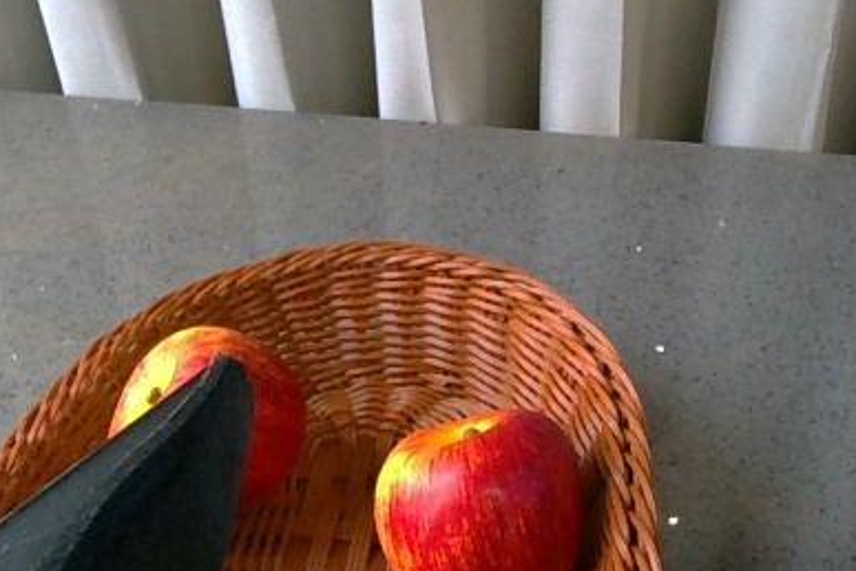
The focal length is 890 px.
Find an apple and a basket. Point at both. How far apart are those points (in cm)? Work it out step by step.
Apple: pixel (481, 499), depth ≈ 28.3 cm
Basket: pixel (401, 335), depth ≈ 43.3 cm
Difference across the image ≈ 5.5 cm
Depth difference = 43.3 − 28.3 = 15.0 cm
Straight-line distance = √(difference across the image² + depth difference²) = √(5.5² + 15.0²) = 16.0 cm
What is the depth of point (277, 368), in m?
0.354
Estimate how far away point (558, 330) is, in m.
0.383
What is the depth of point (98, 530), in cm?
7.1
